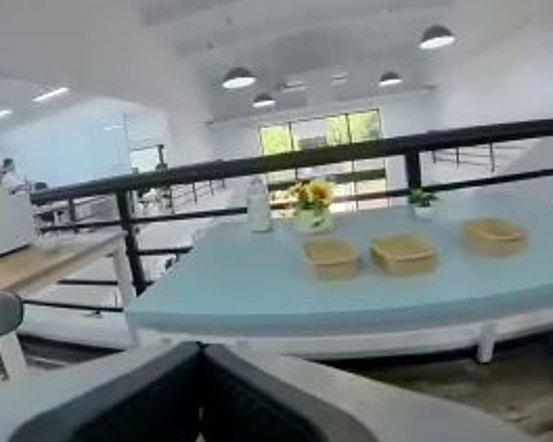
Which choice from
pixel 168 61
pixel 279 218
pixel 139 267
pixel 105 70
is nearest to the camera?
pixel 279 218

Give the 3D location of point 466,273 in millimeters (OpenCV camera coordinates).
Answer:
(385, 109, 623)

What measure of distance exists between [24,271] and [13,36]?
2.915 m

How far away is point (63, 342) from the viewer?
5.442 ft

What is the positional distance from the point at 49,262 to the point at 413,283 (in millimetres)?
1132

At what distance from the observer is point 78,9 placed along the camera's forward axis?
2889 millimetres

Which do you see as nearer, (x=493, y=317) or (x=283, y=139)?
(x=493, y=317)

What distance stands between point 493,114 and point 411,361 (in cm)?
511.4

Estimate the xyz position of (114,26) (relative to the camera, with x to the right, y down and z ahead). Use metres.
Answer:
(-2.194, -2.755, 3.580)

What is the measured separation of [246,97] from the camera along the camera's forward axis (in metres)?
6.911

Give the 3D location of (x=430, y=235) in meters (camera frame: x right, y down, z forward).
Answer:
(0.429, 0.045, 0.877)

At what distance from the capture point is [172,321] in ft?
1.952

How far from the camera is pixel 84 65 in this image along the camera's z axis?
127.21 inches

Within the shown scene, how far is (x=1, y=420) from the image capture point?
0.048 metres

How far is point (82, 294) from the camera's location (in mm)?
1909

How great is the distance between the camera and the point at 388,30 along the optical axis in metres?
5.429

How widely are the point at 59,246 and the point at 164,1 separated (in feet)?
14.150

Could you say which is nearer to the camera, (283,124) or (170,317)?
(170,317)

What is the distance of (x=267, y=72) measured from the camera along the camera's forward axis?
648.6cm

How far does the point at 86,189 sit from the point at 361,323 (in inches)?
62.07

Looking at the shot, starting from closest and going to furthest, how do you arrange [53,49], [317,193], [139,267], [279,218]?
[317,193]
[279,218]
[139,267]
[53,49]

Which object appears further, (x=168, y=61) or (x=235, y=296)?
(x=168, y=61)

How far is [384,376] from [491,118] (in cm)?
529.4
